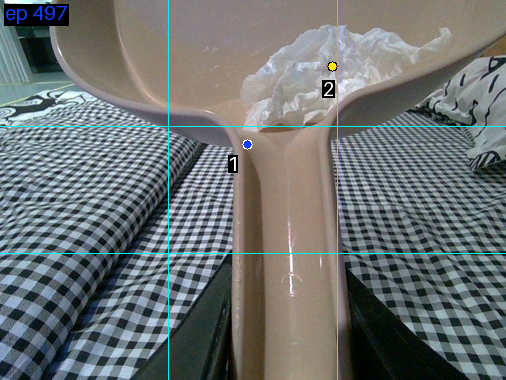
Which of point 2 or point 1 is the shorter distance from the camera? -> point 1
